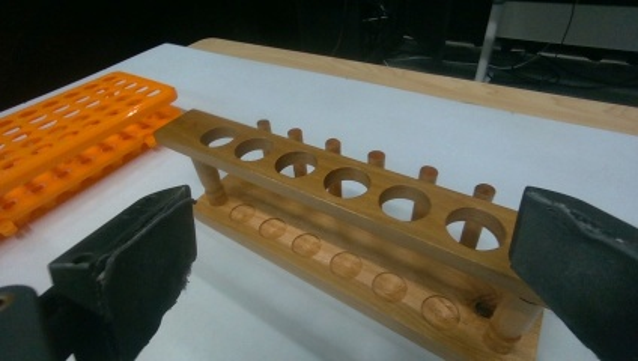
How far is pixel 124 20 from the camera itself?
3.708 ft

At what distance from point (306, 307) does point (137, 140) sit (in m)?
0.249

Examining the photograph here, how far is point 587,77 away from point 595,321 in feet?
6.810

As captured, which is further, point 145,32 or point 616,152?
point 145,32

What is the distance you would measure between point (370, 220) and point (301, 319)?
3.70 inches

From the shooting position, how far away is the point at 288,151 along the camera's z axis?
18.3 centimetres

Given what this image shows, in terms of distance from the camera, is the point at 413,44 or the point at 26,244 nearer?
the point at 26,244

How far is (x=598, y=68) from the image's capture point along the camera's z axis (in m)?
1.658

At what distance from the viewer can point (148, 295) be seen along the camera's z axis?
67mm

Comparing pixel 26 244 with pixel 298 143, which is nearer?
pixel 298 143

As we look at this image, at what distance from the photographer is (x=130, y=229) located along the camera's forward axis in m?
0.066

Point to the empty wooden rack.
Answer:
(339, 218)

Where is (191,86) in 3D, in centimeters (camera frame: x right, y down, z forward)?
(-18.0, -13.3, 46.4)

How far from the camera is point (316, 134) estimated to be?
343 mm

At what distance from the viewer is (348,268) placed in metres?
0.204

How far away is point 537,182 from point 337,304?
0.191m

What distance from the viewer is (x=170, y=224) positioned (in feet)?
0.246

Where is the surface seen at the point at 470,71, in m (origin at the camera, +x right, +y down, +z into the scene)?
(0.833, -0.597, 1.786)
